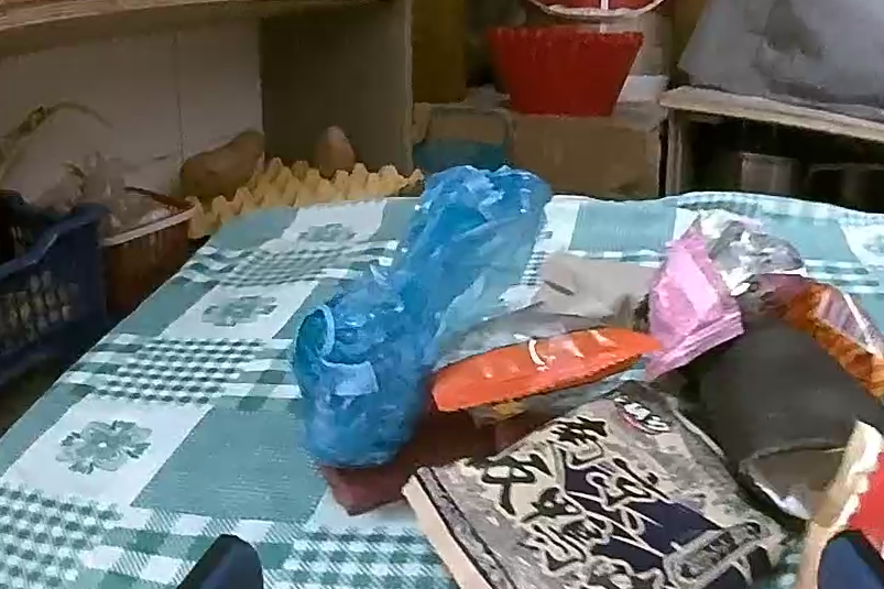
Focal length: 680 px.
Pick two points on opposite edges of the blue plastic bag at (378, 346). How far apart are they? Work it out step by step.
Real span ≈ 12.2 cm
Endpoints: (308, 449), (500, 168)
Apparent span = √((500 − 308)² + (449 − 168)²) = 340 px
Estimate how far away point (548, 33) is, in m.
0.864
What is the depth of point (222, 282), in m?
0.447
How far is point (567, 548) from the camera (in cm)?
19.0
